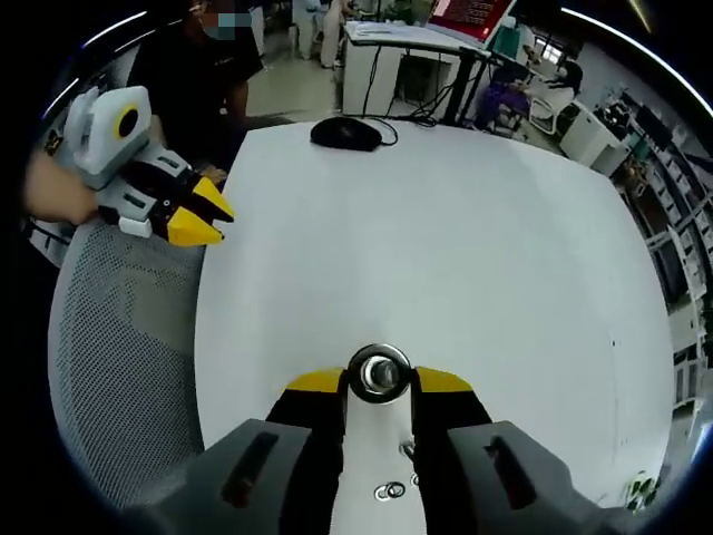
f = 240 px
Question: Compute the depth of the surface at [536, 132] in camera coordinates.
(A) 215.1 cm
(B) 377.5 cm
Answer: (A)

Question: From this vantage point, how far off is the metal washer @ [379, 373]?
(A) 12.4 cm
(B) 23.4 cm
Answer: (A)

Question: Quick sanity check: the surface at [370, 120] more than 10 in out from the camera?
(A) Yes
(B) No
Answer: (A)

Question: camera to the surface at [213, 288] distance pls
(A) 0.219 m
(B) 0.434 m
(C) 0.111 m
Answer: (A)

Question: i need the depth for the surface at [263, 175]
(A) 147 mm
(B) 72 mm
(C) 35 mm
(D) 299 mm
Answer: (D)

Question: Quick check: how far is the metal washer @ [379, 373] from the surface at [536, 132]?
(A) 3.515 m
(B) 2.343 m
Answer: (A)

